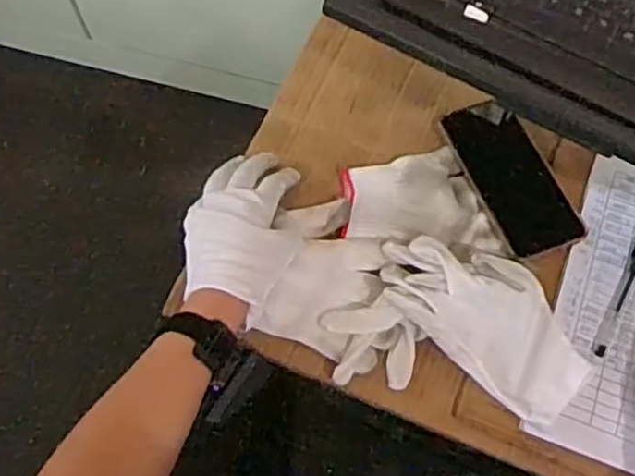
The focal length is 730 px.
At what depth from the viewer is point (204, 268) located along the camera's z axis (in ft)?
2.026

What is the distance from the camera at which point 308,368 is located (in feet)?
2.038

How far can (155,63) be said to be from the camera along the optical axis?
127.4cm

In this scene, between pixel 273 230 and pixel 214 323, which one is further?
pixel 273 230

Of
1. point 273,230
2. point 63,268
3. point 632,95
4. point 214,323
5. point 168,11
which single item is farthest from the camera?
point 63,268

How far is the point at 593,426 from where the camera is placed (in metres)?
0.598

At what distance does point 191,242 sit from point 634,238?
1.301 ft

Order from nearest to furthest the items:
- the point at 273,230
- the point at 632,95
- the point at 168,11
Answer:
the point at 632,95 < the point at 273,230 < the point at 168,11

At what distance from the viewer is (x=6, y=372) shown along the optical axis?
50.52 inches

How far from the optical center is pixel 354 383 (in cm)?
61.3

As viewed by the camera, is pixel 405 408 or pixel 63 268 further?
pixel 63 268

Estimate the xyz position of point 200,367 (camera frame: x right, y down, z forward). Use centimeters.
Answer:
(-8.9, 9.9, 56.1)

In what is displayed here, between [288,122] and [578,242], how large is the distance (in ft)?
0.971

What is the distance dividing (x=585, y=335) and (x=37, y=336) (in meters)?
1.016

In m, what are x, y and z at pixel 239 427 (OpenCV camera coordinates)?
(-0.063, 0.154, 0.597)

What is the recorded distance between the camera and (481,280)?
0.608 meters

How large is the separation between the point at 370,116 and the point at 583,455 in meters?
0.368

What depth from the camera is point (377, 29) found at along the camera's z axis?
52.3cm

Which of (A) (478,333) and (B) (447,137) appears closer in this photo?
(A) (478,333)

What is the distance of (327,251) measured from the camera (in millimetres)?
652

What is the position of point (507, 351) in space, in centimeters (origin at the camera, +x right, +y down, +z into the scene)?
(15.9, 9.5, 60.8)

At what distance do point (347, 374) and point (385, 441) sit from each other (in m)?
0.064

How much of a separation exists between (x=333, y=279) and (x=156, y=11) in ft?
2.360
